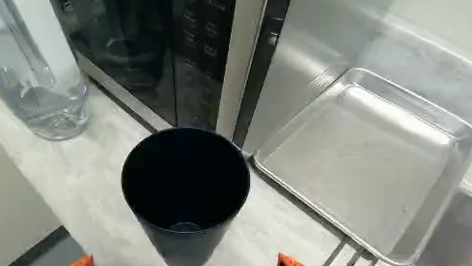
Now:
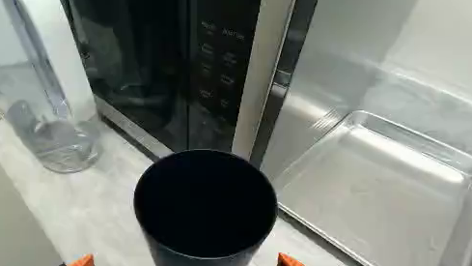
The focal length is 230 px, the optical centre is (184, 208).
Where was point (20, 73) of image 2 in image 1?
out of view
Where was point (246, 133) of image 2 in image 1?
[230, 106]
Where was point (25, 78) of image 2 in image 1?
[5, 46]
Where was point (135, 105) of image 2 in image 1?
[119, 64]
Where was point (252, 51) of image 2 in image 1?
[233, 23]
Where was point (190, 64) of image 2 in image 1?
[174, 30]
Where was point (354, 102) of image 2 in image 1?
[353, 57]
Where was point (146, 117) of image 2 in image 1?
[132, 78]
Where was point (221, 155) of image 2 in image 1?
[203, 132]
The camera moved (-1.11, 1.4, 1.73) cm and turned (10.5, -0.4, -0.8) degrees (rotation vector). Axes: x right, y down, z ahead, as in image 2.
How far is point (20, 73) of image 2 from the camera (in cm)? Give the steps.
Same point in image 1: out of view, so can't triangulate
Estimated depth ≈ 24.9 cm
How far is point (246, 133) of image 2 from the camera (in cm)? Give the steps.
Same point in image 1: (230, 106)
Lens distortion: small
With the camera's turn undone = (230, 106) rotated by (-10.5, 0.4, 0.8) degrees = (230, 154)
Parallax in y = 154 - 133 = 21 px
Pixels from centre = 154 - 208 = -54 px
Depth = (focal length × move down - pixels from centre × move ahead) / parallax = (230 × 1.4 - (-54) × 1.73) / 21 = (322 - (-93.42)) / 21 = 415.42 / 21 = 19.8 cm
